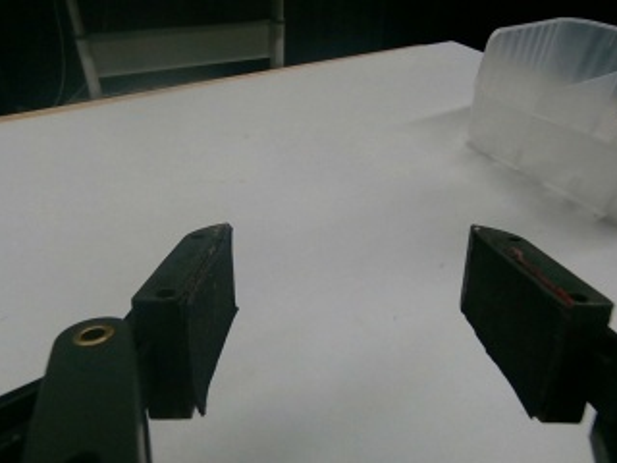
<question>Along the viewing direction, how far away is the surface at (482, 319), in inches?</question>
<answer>It's about 3.7 inches away.</answer>
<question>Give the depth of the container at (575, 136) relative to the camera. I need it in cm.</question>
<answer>Approximately 28.9 centimetres.</answer>
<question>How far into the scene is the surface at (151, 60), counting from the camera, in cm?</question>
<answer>About 154.7 centimetres.</answer>
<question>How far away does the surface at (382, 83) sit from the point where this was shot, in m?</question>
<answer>That's 0.479 metres.</answer>
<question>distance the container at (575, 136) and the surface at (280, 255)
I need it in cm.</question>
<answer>Best guess: 22.1 centimetres.</answer>
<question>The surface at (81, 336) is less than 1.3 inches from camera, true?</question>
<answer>no</answer>
